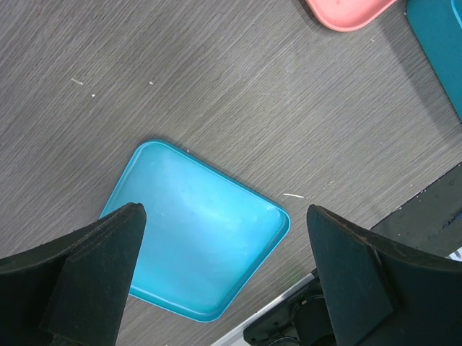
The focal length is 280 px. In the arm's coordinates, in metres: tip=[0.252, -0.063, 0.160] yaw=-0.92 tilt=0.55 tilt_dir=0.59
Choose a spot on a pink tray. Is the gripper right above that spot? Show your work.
Pink tray: at (341, 14)
Where the gripper would land: (221, 145)
Offset right in the image ~ 0.107 m
Offset up in the image ~ 0.119 m
Image right, in the arm's axes = (cos(yaw), sin(yaw)) = (cos(-0.92), sin(-0.92)) = (0.606, -0.796)
Image up, in the arm's axes = (-sin(yaw), cos(yaw)) = (0.796, 0.606)
Move = offset right * image right + offset up * image up = 0.107 * (0.606, -0.796) + 0.119 * (0.796, 0.606) = (0.160, -0.013) m
New position = tip + move = (0.252, -0.063) + (0.160, -0.013) = (0.412, -0.076) m
Length of the move = sqrt(0.160**2 + (-0.013)**2) = 0.161 m
Lined up (within 0.02 m)? 0.161 >= 0.02, so no
